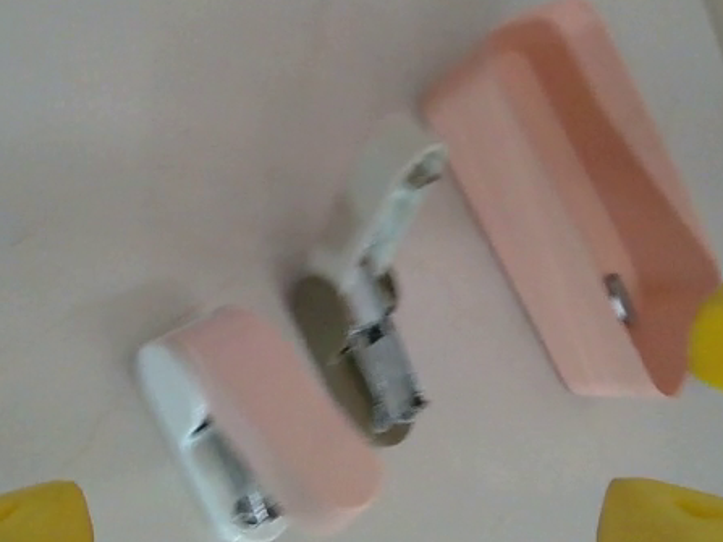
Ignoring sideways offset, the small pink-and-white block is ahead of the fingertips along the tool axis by 2.1 in.
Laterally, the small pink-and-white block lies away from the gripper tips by 0.8 in to the left.
